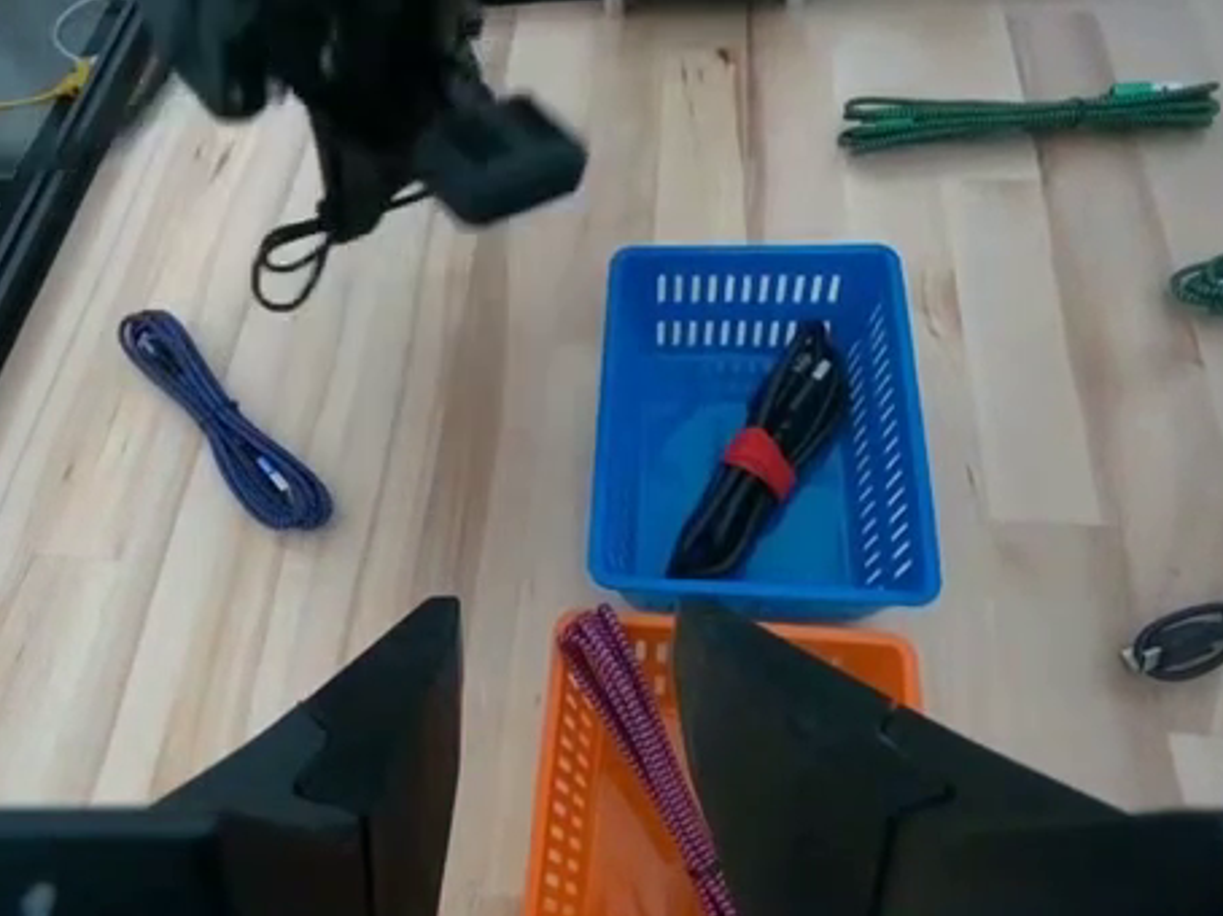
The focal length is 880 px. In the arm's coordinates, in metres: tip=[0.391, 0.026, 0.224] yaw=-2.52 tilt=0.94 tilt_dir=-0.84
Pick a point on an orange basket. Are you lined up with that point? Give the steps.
Orange basket: at (610, 901)
Where the gripper would land if lowered vertically: (628, 908)
Error right in the image: about -0.006 m
Error up in the image: about 0.002 m
Image right, in the arm's axes = (cos(yaw), sin(yaw)) = (cos(-2.52), sin(-2.52)) = (-0.813, -0.582)
Image up, in the arm's axes = (-sin(yaw), cos(yaw)) = (0.582, -0.813)
Move = error right * image right + error up * image up = -0.006 * (-0.813, -0.582) + 0.002 * (0.582, -0.813) = (0.006, 0.002) m
Target = tip + move = (0.391, 0.026) + (0.006, 0.002) = (0.397, 0.028) m
Distance to move = sqrt(0.006^2 + 0.002^2) = 0.006 m
Lined up (within 0.02 m)? 0.006 < 0.02, so yes
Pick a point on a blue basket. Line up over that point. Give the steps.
Blue basket: at (712, 305)
Where the gripper would land if lowered vertically: (628, 908)
Error right in the image: about 0.057 m
Error up in the image: about 0.232 m
Image right, in the arm's axes = (cos(yaw), sin(yaw)) = (cos(-2.52), sin(-2.52)) = (-0.813, -0.582)
Image up, in the arm's axes = (-sin(yaw), cos(yaw)) = (0.582, -0.813)
Move = error right * image right + error up * image up = 0.057 * (-0.813, -0.582) + 0.232 * (0.582, -0.813) = (0.089, -0.222) m
Target = tip + move = (0.391, 0.026) + (0.089, -0.222) = (0.480, -0.196) m
Distance to move = sqrt(0.089^2 + (-0.222)^2) = 0.239 m
Already lined up (within 0.02 m)? 0.239 >= 0.02, so no
